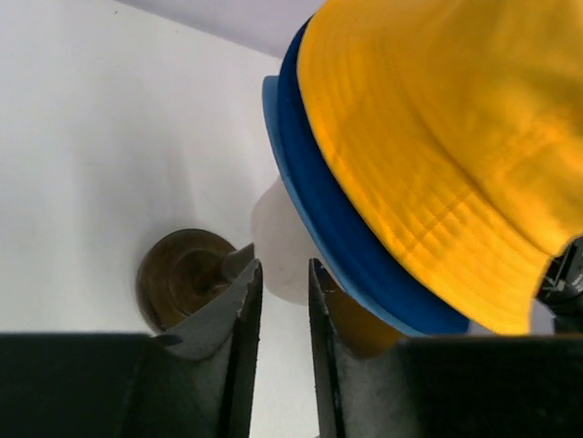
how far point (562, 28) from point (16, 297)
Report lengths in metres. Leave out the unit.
0.465

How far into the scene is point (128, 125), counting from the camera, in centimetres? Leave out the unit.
53.0

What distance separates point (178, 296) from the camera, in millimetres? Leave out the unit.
456

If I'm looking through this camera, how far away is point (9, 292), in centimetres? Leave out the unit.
37.4

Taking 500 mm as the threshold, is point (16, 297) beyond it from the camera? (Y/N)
N

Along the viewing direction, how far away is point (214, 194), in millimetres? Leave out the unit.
577

